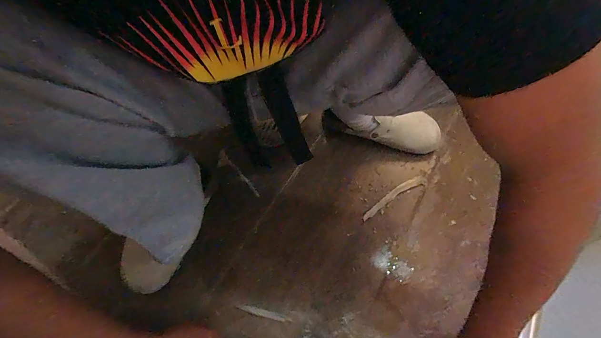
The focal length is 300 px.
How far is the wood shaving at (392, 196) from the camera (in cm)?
54.1
